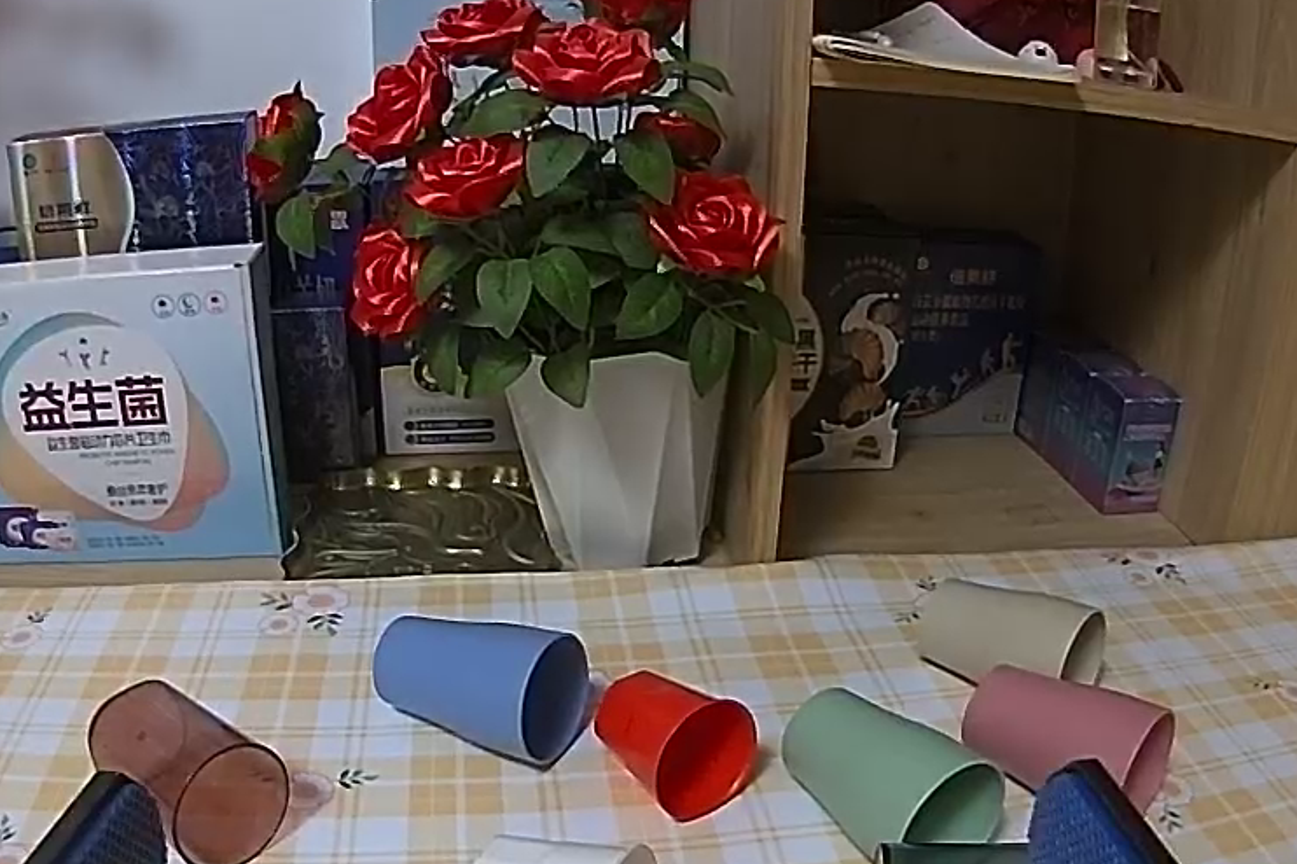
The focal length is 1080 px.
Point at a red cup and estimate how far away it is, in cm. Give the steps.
Position in the image: (679, 742)
Endpoints: (627, 675), (737, 795)
Size in the image = √((737 − 627)² + (795 − 675)²) = 163 px
True size ≈ 8.7 cm
Distance = focal length × true size ÷ size in the image = 1080 × 8.7 ÷ 163 = 57.6 cm
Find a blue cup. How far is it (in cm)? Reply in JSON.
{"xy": [481, 689], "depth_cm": 54.3}
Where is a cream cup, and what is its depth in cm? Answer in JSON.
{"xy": [1011, 632], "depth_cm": 59.1}
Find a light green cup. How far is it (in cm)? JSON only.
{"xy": [888, 768], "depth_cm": 47.2}
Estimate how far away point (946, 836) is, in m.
0.490
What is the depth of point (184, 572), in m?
0.796
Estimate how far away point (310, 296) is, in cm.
88.0
